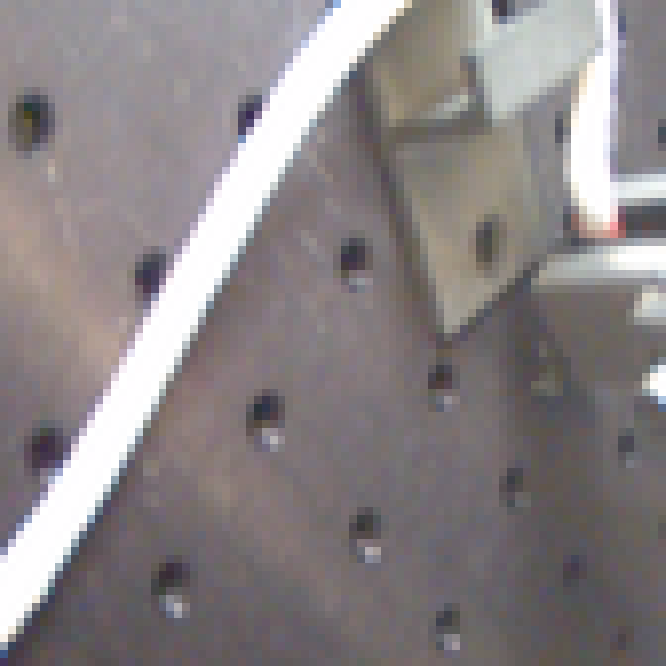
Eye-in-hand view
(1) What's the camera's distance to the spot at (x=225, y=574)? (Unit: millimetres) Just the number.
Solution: 125
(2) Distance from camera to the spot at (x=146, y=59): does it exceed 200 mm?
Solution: No.
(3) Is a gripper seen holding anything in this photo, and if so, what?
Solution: No gripper can be made out holding anything in this photo.
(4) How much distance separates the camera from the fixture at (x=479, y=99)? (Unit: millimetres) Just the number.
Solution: 114
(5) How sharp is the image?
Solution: Blurry and low-resolution
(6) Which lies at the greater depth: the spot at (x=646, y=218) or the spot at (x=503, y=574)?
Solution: spot at (x=503, y=574)
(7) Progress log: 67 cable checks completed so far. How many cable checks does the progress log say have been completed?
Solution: 67 cable checks
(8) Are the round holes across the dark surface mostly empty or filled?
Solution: Empty
